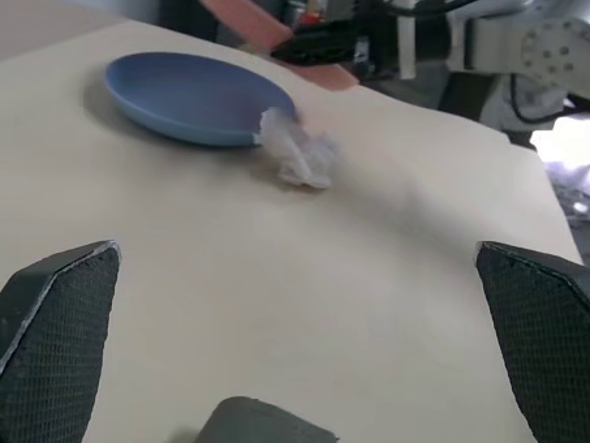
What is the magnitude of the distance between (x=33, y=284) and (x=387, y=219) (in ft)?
1.223

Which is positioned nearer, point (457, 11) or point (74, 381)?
point (74, 381)

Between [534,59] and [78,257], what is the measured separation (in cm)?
38.0

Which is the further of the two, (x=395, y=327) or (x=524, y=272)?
(x=395, y=327)

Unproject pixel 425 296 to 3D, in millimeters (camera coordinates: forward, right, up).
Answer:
(350, 86, -50)

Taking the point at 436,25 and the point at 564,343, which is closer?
the point at 564,343

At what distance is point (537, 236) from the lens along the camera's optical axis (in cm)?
46.7

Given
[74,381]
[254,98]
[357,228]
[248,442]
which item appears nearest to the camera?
[74,381]

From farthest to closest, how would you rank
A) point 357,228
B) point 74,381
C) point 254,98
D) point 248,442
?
point 254,98 > point 357,228 > point 248,442 > point 74,381

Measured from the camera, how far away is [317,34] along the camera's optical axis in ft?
1.407

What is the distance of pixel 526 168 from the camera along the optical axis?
0.617 metres

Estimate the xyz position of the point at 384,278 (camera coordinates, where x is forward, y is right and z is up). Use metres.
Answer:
(0.358, 0.061, -0.039)

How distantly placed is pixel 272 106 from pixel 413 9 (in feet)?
0.618

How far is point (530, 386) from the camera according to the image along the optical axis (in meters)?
0.087

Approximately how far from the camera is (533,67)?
1.248 ft

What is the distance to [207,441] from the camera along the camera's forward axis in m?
0.194

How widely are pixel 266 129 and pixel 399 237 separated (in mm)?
141

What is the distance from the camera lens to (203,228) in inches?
14.05

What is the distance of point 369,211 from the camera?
0.431 metres

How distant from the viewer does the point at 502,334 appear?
9.6 centimetres

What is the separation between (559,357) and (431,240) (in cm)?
34.4

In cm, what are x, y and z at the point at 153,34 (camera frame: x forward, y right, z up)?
(73.7, -20.9, 27.6)

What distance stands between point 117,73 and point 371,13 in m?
0.250
